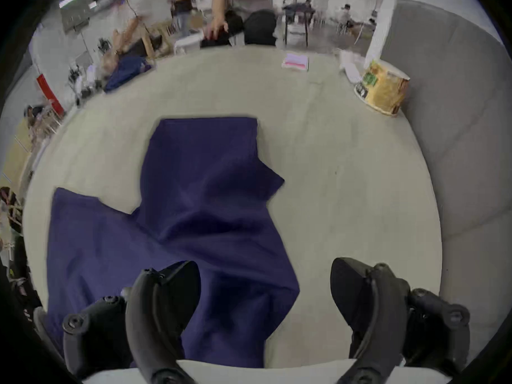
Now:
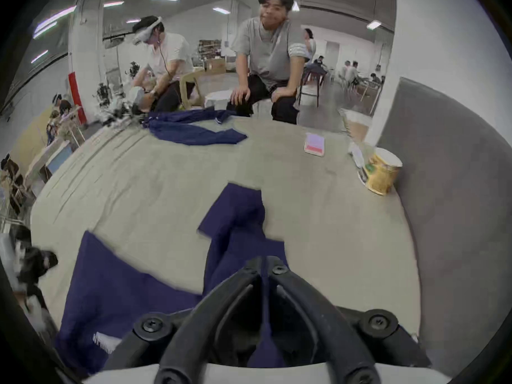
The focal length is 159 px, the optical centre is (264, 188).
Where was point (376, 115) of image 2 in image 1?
[372, 45]
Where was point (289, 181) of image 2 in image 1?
[260, 93]
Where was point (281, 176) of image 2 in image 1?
[250, 89]
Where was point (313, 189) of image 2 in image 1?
[293, 100]
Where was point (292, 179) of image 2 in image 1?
[264, 91]
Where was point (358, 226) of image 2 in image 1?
[361, 144]
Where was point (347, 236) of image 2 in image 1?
[346, 155]
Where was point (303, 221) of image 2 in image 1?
[277, 135]
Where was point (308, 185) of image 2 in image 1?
[286, 96]
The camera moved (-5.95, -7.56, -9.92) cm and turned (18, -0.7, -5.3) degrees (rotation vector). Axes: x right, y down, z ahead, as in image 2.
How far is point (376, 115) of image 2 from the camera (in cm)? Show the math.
In image 1: (372, 45)
Lens distortion: too large to triangulate
Depth ≈ 85.5 cm
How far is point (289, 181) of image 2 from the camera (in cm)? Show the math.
In image 1: (260, 93)
Lens distortion: too large to triangulate
Depth ≈ 43.2 cm
